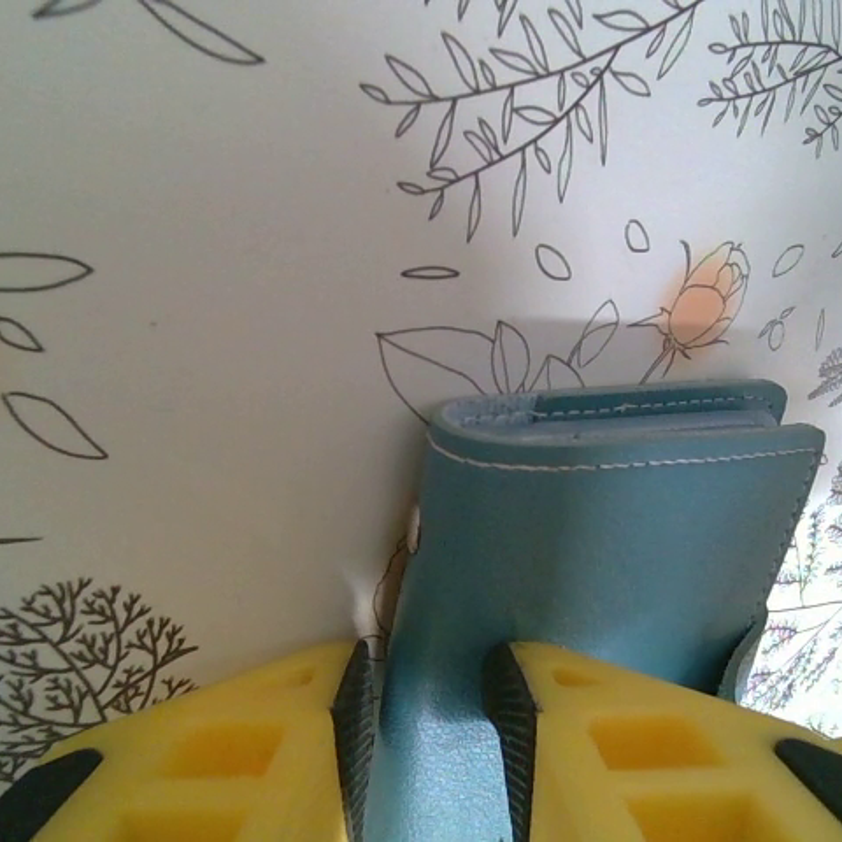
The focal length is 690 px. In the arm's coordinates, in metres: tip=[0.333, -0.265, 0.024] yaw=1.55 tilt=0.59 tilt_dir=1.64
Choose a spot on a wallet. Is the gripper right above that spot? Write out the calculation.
Wallet: pixel (611, 525)
Spot straight below the gripper: (436, 672)
Offset right in the image ≈ 0.021 m
Offset up in the image ≈ 0.020 m
Image right, in the arm's axes = (cos(yaw), sin(yaw)) = (cos(1.55), sin(1.55)) = (0.021, 1.000)
Image up, in the arm's axes = (-sin(yaw), cos(yaw)) = (-1.000, 0.021)
Move = offset right * image right + offset up * image up = 0.021 * (0.021, 1.000) + 0.020 * (-1.000, 0.021) = (-0.020, 0.021) m
Target = tip + move = (0.333, -0.265) + (-0.020, 0.021) = (0.313, -0.244) m
Distance to move = sqrt((-0.020)^2 + 0.021^2) = 0.029 m
Lined up (within 0.02 m)? 0.029 >= 0.02, so no
